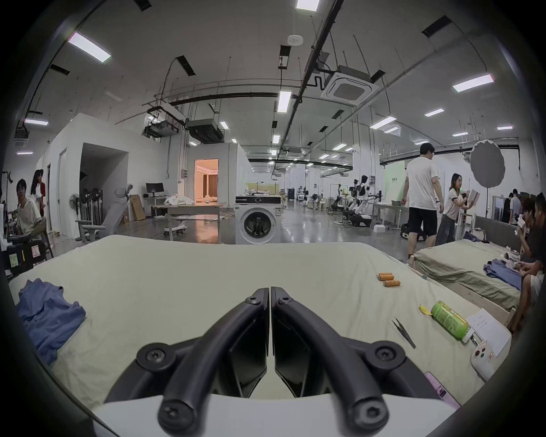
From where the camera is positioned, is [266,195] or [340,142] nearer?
[266,195]

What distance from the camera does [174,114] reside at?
3.698 m

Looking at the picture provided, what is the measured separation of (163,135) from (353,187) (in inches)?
311.66

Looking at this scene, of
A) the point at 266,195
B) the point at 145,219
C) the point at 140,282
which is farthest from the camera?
the point at 145,219

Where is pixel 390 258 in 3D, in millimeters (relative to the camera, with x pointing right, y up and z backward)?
(659, -222, -738)

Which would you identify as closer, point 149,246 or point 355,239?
point 149,246

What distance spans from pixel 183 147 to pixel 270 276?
7321 millimetres

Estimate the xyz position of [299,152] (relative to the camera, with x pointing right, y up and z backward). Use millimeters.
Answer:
(1308, 3358, -7651)

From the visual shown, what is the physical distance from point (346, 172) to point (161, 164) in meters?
8.781

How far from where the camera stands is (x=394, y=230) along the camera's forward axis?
387.7cm

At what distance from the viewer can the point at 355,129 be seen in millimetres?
6040

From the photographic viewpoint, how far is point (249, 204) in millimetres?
2006

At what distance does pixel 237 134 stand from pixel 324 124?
15.480 feet

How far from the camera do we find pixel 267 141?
797.4 cm

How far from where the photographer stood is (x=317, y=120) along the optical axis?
738.3 centimetres

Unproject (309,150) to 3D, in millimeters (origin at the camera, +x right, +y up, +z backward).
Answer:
(1930, 3615, -7940)

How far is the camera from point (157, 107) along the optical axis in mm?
3388

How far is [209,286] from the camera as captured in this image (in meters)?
0.505

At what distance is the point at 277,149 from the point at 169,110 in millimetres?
5587

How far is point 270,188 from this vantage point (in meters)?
7.784

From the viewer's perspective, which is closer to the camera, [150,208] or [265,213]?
[265,213]

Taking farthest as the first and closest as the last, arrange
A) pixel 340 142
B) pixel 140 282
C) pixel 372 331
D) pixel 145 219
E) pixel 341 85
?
pixel 340 142
pixel 145 219
pixel 341 85
pixel 140 282
pixel 372 331

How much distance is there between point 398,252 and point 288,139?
7.649 meters
